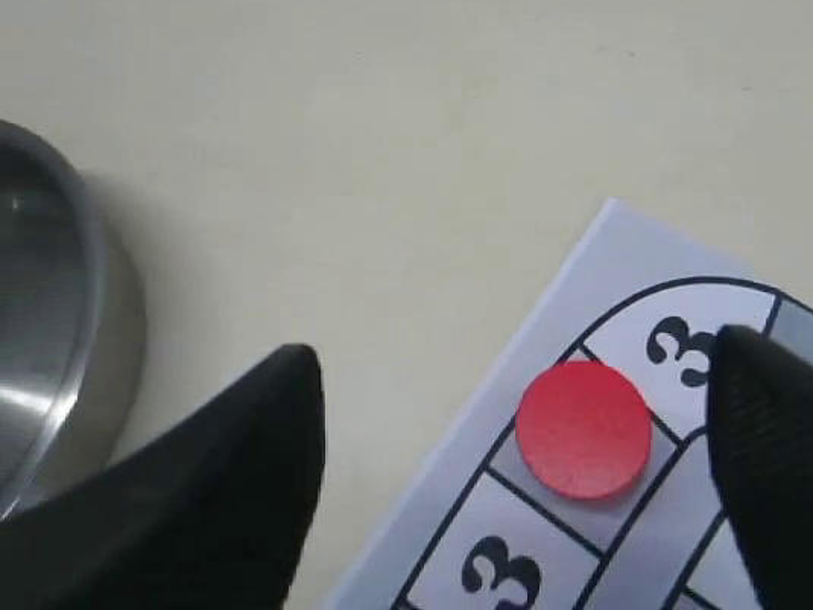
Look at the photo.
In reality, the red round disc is 0.033 metres wide.
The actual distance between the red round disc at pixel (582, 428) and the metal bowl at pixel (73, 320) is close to 0.207 metres.
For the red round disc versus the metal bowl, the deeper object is the metal bowl.
